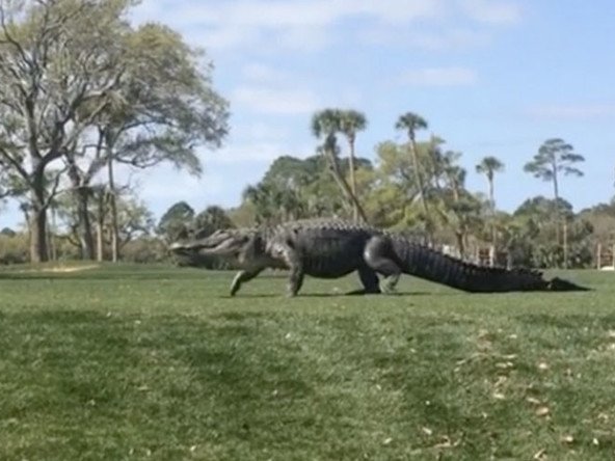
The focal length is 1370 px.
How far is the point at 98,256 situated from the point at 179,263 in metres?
42.9

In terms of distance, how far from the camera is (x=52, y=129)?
47.1 m

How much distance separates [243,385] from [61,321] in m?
2.34

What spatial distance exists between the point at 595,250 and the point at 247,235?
4709 centimetres

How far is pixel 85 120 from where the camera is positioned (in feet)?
158

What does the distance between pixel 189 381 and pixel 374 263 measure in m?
5.79

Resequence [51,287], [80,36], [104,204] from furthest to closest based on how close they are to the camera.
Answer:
[104,204]
[80,36]
[51,287]

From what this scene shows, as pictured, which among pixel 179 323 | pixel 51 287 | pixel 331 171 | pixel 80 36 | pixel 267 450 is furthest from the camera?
pixel 331 171

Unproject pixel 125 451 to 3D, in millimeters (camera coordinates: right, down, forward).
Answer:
(-1151, 1394, 8660)

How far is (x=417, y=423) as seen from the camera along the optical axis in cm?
933

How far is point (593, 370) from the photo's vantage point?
34.3 ft

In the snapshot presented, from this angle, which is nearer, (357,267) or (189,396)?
(189,396)

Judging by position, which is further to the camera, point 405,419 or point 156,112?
point 156,112

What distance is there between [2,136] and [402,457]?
41.1 metres

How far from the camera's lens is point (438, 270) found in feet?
52.7

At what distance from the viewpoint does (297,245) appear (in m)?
15.4

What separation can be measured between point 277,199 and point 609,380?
52858mm

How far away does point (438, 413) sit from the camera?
9.53 metres

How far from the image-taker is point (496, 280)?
1624 cm

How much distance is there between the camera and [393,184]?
243 feet

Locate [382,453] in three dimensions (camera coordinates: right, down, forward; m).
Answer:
(0.48, 1.42, 8.76)

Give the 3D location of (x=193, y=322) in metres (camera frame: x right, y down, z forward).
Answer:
(-0.96, 0.78, 11.63)

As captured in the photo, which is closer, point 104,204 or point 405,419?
point 405,419
